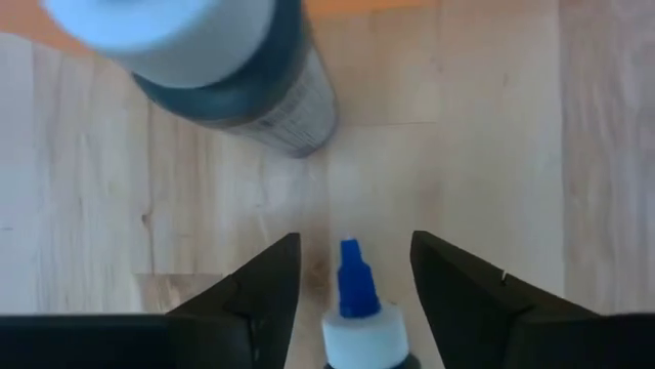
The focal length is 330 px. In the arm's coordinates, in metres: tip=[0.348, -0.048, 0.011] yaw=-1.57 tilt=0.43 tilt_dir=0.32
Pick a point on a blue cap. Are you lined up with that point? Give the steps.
Blue cap: pixel (358, 297)
Going straight down, the gripper lands at: (363, 239)
Error right in the image ~ -0.001 m
Error up in the image ~ -0.017 m
Image right, in the arm's axes = (cos(yaw), sin(yaw)) = (cos(-1.57), sin(-1.57)) = (0.001, -1.000)
Image up, in the arm's axes = (-sin(yaw), cos(yaw)) = (1.000, 0.001)
Move = error right * image right + error up * image up = -0.001 * (0.001, -1.000) + (-0.017) * (1.000, 0.001) = (-0.017, 0.001) m
Goal = tip + move = (0.348, -0.048) + (-0.017, 0.001) = (0.331, -0.047) m
Distance to move = sqrt((-0.017)**2 + 0.001**2) = 0.017 m
Lined up (within 0.02 m)? 0.017 < 0.02, so yes
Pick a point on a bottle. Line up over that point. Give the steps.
Bottle: pixel (364, 333)
Going straight down, the gripper lands at: (363, 239)
Error right in the image ~ 0.002 m
Error up in the image ~ -0.026 m
Image right, in the arm's axes = (cos(yaw), sin(yaw)) = (cos(-1.57), sin(-1.57)) = (0.001, -1.000)
Image up, in the arm's axes = (-sin(yaw), cos(yaw)) = (1.000, 0.001)
Move = error right * image right + error up * image up = 0.002 * (0.001, -1.000) + (-0.026) * (1.000, 0.001) = (-0.026, -0.002) m
Goal = tip + move = (0.348, -0.048) + (-0.026, -0.002) = (0.322, -0.050) m
Distance to move = sqrt((-0.026)**2 + (-0.002)**2) = 0.026 m
Lined up before the move (within 0.02 m)? 0.026 >= 0.02, so no
